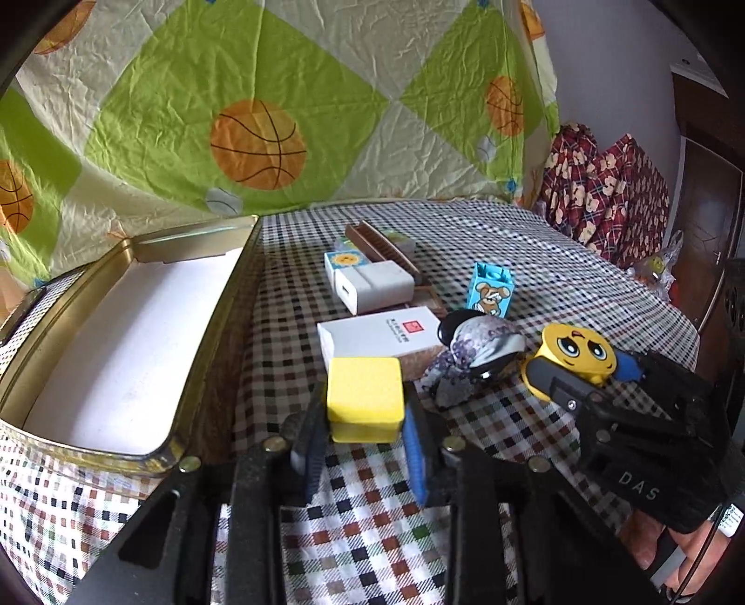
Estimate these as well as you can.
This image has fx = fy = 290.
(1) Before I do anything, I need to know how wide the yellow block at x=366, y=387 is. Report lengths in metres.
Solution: Close to 0.028 metres.
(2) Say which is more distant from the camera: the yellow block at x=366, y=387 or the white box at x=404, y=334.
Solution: The white box is the farther one.
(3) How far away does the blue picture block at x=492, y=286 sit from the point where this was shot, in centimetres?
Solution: Depth: 19.8 centimetres.
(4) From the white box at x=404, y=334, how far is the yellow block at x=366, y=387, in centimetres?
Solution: I'd say 6.9 centimetres.
